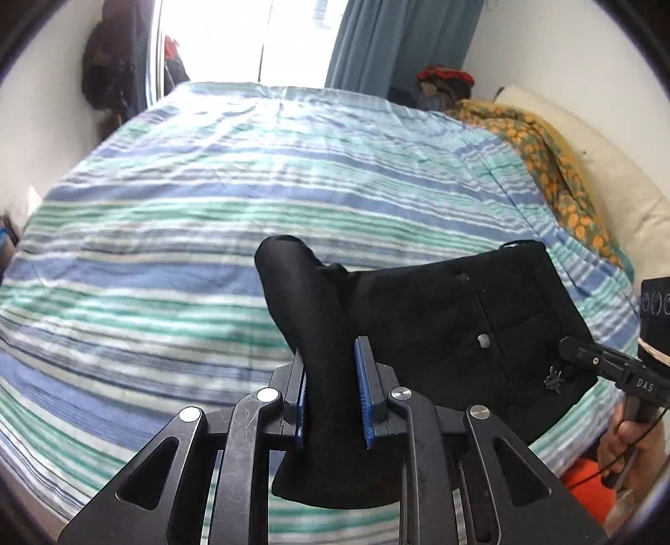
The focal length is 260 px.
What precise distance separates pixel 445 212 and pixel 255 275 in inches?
18.68

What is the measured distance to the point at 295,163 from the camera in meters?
0.55

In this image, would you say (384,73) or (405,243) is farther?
(384,73)

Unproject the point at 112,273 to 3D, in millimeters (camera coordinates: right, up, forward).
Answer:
(-322, 6, 276)

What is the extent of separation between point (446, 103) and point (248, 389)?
2.40 metres

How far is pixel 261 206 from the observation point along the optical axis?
0.42 m

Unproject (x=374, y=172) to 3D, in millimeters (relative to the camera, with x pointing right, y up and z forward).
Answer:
(107, 268, 613)

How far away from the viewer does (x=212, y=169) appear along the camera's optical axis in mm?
474

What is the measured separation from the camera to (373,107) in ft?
3.61

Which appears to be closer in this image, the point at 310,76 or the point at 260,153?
the point at 260,153

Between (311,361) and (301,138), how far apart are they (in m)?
0.71

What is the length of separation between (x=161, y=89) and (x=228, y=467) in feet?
10.20

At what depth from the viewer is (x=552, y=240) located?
601mm

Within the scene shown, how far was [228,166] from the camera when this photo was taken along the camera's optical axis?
0.49 m

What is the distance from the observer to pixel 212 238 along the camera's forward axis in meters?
0.35

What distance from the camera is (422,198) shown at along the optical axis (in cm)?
58.6

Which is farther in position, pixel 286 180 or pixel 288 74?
pixel 288 74

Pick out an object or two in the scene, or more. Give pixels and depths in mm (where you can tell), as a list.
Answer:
- blue curtain [398,42]
- pillow [603,167]
- bright window [251,37]
- striped bedsheet [251,188]: 449 mm
- orange patterned blanket [544,154]
- black pants [440,323]
